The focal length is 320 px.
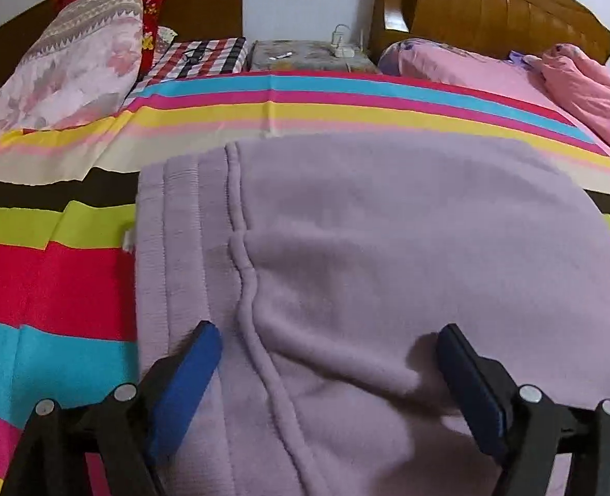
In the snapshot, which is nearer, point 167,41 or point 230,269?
point 230,269

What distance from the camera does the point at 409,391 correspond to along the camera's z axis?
94mm

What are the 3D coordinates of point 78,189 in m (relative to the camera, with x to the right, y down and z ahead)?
(-0.200, -0.051, 0.226)

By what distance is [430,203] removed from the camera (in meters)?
0.15

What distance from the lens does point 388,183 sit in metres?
0.16

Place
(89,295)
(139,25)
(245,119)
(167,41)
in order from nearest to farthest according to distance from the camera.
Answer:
(89,295) → (245,119) → (139,25) → (167,41)

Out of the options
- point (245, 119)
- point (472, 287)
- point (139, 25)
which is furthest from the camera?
point (139, 25)

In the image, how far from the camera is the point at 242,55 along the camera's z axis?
3.477 ft

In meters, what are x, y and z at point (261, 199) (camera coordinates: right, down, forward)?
(-0.020, -0.022, 0.145)

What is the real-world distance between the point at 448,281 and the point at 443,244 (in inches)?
0.78

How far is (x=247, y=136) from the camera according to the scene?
0.28 meters

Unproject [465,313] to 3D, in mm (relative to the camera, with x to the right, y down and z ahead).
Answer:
(63, 26, 113)

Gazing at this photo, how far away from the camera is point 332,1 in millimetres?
1145

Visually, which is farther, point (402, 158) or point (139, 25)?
point (139, 25)

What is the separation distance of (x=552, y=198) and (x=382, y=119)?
20.8 centimetres

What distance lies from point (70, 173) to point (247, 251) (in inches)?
9.75

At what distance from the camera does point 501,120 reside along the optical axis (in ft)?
1.22

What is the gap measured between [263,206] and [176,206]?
0.04m

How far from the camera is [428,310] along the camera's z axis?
113 mm

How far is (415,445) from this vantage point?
0.279ft

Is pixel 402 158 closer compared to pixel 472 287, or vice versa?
pixel 472 287

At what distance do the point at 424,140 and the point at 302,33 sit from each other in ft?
4.68

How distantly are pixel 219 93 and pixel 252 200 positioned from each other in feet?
0.92
